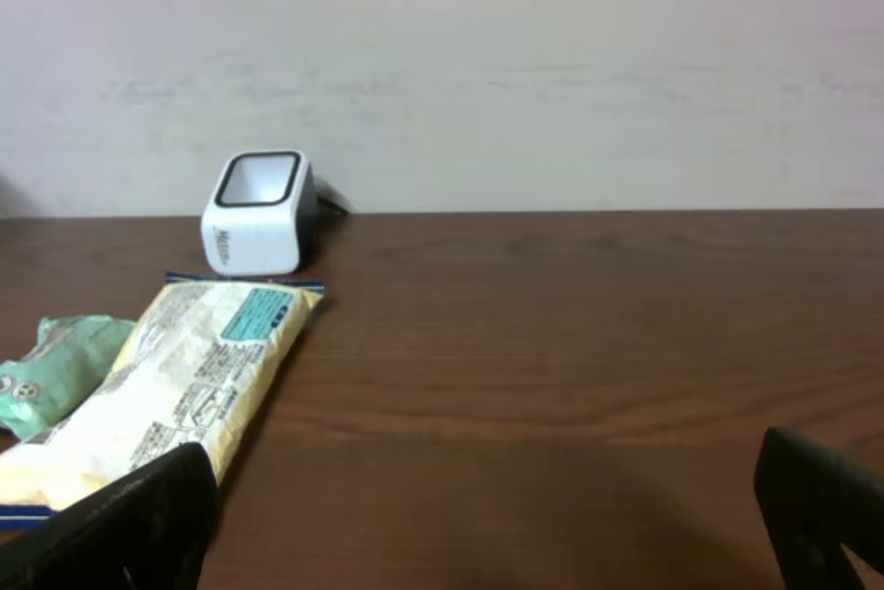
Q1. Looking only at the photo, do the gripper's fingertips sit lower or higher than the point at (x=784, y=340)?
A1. lower

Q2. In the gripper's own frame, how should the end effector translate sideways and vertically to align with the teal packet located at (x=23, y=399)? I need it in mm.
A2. left 275 and down 120

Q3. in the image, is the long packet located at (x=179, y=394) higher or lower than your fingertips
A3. higher

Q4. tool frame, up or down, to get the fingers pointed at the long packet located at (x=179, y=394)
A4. down

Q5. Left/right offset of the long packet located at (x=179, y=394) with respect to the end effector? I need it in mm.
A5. left 180

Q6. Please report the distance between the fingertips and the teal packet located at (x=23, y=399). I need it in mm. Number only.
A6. 355

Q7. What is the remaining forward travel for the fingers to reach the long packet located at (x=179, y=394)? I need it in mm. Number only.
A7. 192

